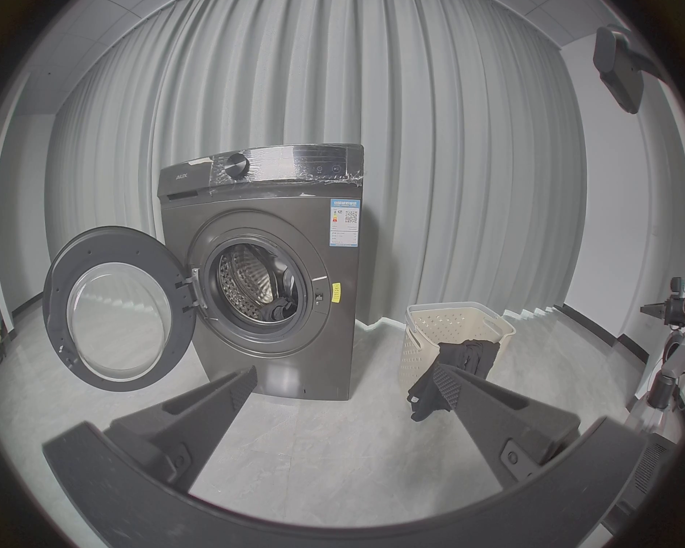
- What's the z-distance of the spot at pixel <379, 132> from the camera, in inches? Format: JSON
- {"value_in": 31.7}
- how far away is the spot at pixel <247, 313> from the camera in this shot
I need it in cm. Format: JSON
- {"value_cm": 63.3}
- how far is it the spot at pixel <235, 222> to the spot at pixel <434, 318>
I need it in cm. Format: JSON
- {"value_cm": 78.7}
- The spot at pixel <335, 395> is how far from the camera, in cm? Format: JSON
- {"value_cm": 63.3}
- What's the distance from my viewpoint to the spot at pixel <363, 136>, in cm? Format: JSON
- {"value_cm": 85.6}
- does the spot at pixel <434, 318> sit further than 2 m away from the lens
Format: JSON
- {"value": false}
